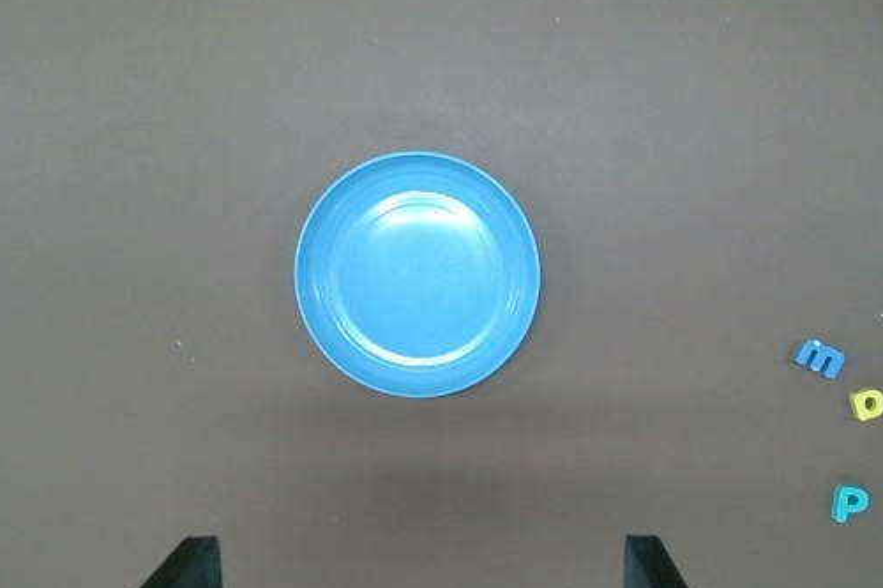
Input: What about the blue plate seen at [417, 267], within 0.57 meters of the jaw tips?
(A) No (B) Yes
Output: B
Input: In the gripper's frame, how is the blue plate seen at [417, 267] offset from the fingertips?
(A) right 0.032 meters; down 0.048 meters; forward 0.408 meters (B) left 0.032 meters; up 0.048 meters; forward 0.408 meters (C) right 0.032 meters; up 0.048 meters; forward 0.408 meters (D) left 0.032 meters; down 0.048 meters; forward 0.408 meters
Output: B
